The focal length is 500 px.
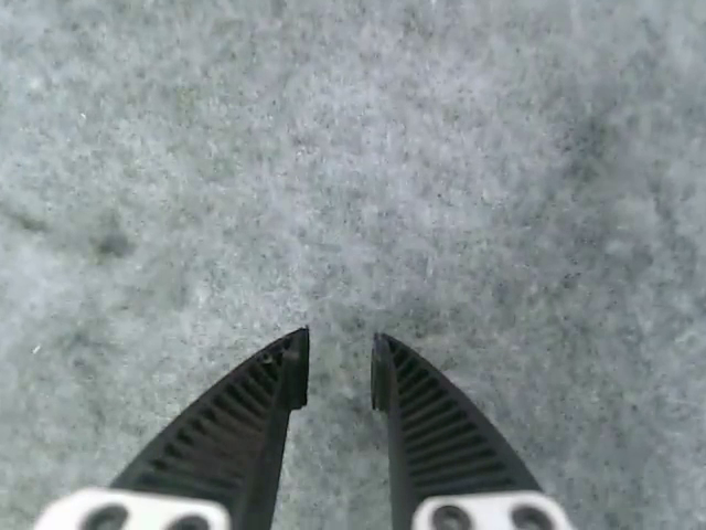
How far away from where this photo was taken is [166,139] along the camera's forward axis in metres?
0.143

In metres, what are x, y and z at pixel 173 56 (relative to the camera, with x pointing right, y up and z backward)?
(-0.055, 0.061, -0.145)

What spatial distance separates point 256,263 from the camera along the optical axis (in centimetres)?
14.0

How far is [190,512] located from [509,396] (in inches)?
3.72

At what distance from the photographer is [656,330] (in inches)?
5.56

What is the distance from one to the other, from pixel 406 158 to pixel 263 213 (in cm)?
4.4

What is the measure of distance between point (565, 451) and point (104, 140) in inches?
6.16

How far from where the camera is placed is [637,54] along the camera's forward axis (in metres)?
0.149

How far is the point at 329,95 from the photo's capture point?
145 millimetres

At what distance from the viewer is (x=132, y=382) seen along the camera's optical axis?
0.448ft

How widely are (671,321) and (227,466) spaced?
0.413 feet

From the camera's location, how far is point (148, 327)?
0.453 feet

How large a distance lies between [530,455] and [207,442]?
93 mm

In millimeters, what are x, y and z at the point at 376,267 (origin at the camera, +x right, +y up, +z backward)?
(4, 0, -141)

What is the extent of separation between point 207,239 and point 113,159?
0.035 meters

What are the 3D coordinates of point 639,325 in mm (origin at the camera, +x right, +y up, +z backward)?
(78, -17, -141)

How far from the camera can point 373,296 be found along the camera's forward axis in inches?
5.53

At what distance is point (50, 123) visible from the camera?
0.467 feet
